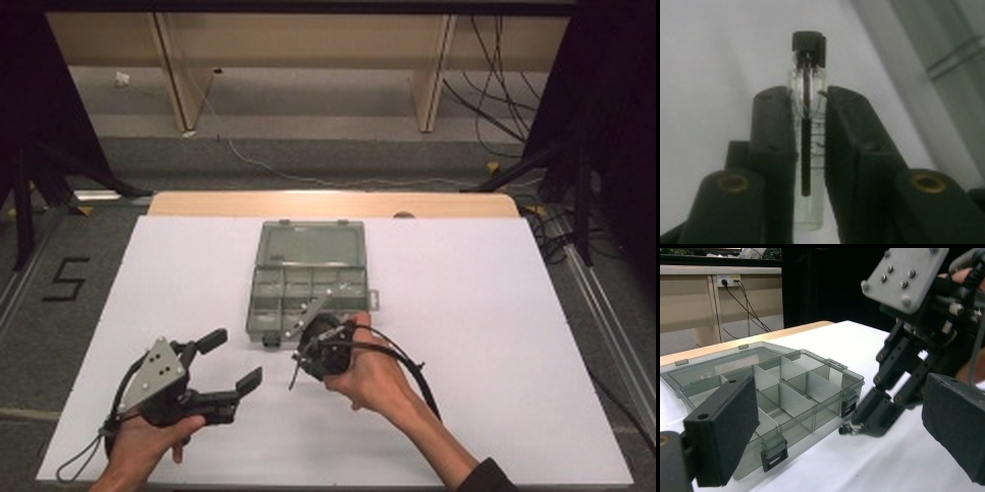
The image puts the spot at pixel (694, 188) at a depth of 5.8 inches.
The spot at pixel (721, 157) is at a depth of 5.9 inches.
Measured from the camera, the spot at pixel (732, 43) is 6.2 inches away.
The distance separating the spot at pixel (767, 79) and the spot at pixel (811, 72) is roughly 2.9 inches.
